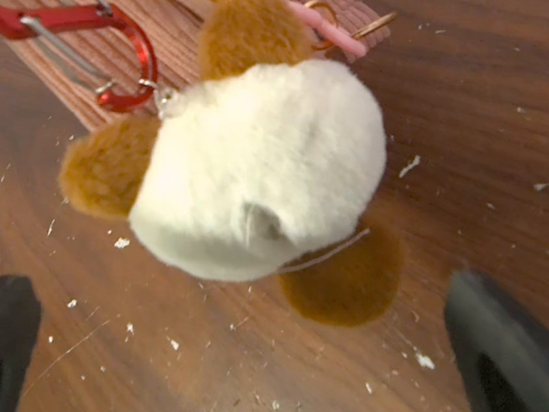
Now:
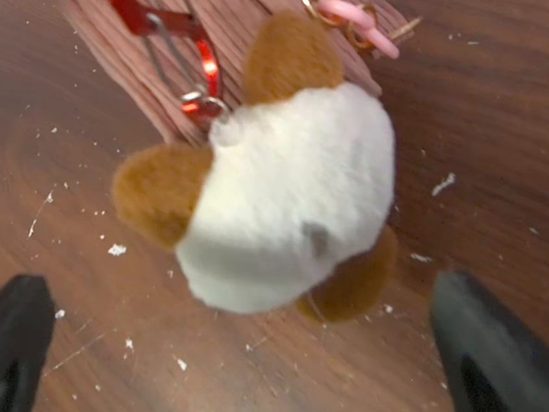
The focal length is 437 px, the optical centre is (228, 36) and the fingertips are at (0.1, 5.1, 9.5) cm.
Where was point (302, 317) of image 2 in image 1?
[278, 296]
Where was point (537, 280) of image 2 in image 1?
[492, 252]
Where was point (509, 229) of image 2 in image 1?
[468, 205]
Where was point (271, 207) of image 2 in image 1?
[207, 184]
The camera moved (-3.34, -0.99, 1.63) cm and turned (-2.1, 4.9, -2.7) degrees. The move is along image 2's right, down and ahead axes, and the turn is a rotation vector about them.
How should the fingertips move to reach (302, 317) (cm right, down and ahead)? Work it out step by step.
In image 1: (278, 296)
Lens distortion: small
Without the rotation = (278, 296) rotated by (2.1, -4.9, 2.7) degrees = (228, 275)
Parallax in x = 228 − 302 = -74 px
Pixels from centre = 228 − 228 = 0 px
Depth = (focal length × move right − pixels from centre × move ahead) ÷ parallax = (437 × (-3.34) − 0 × 1.63) ÷ (-74) = (-1459.58 − 0) ÷ (-74) = -1459.58 ÷ (-74) = 19.7 cm
Right of the camera ≈ 3.3 cm
Down from the camera ≈ 11.8 cm
From the fingertips = (right, down, depth) − fingertips = (3.3, 11.8, 19.7) − (0.1, 5.1, 9.5) = (3.2, 6.7, 10.2) cm
Between the fingers? no
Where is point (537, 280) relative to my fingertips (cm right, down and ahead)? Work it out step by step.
In image 1: (492, 252)
Lens distortion: small
Without the rotation = (492, 252) rotated by (2.1, -4.9, 2.7) degrees = (430, 234)
Parallax in x = 430 − 537 = -107 px
Pixels from centre = 430 − 228 = 202 px
Depth = (focal length × move right − pixels from centre × move ahead) ÷ parallax = (437 × (-3.34) − 202 × 1.63) ÷ (-107) = (-1459.58 − 329.26) ÷ (-107) = -1788.84 ÷ (-107) = 16.7 cm
Right of the camera ≈ 11.8 cm
Down from the camera ≈ 8.7 cm
From the fingertips = (right, down, depth) − fingertips = (11.8, 8.7, 16.7) − (0.1, 5.1, 9.5) = (11.7, 3.6, 7.2) cm
Between the fingers? no
